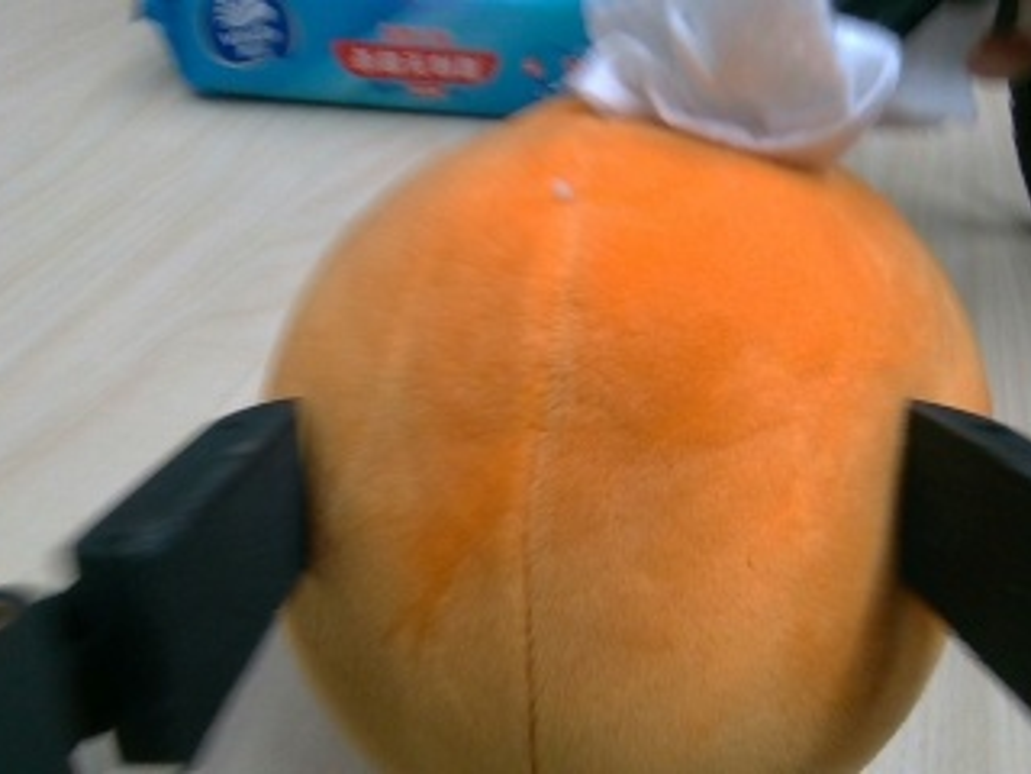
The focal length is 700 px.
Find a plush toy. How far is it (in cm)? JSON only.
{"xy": [623, 330], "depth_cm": 7.7}
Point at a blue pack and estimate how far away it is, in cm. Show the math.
Pixel: (475, 56)
Endpoints: (175, 58), (575, 58)
Size in pixels = 575 − 175 = 400 px
Physical size ≈ 15.3 cm
Depth = focal length × physical size ÷ size in pixels = 700 × 15.3 ÷ 400 = 26.8 cm
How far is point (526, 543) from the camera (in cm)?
7.3
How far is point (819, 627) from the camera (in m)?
0.08
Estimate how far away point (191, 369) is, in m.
0.19
